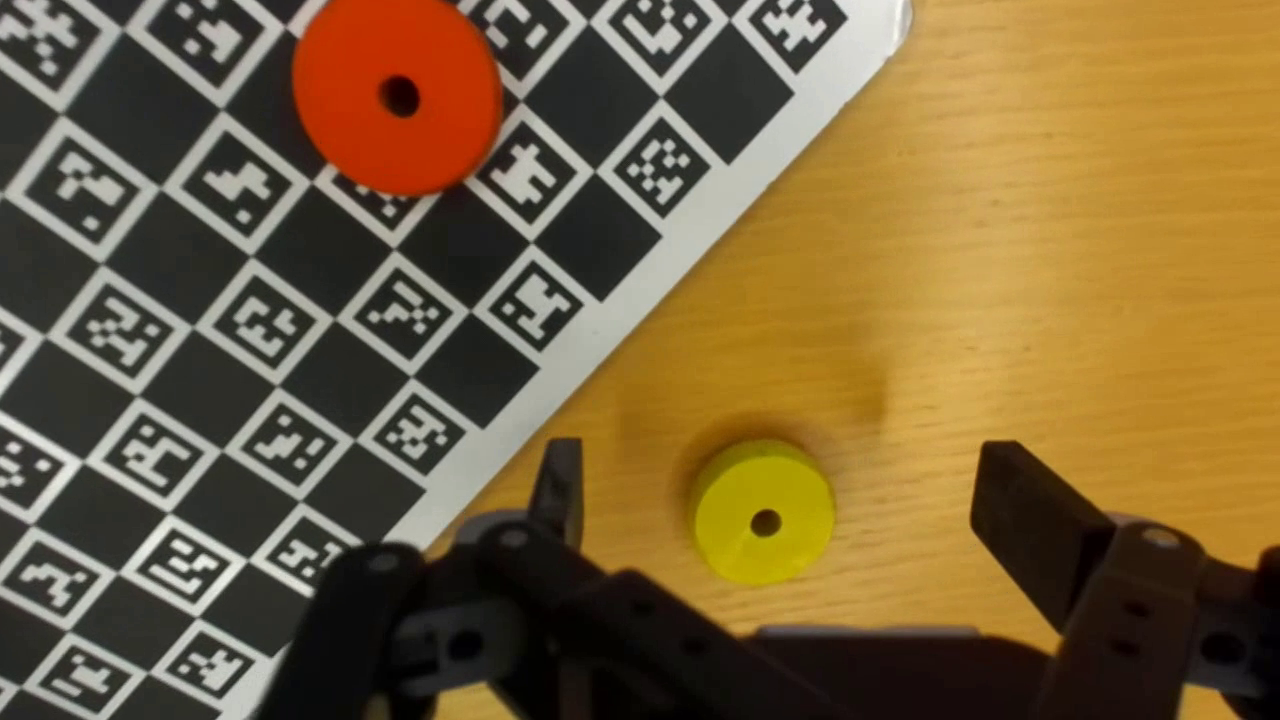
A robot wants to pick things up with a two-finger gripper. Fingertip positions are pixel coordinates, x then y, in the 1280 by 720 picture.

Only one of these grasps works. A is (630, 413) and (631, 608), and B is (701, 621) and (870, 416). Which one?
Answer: B

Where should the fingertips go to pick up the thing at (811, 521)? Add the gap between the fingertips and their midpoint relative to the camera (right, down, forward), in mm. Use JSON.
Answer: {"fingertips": [[654, 563], [862, 451]], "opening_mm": 59, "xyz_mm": [29, 36, 183]}

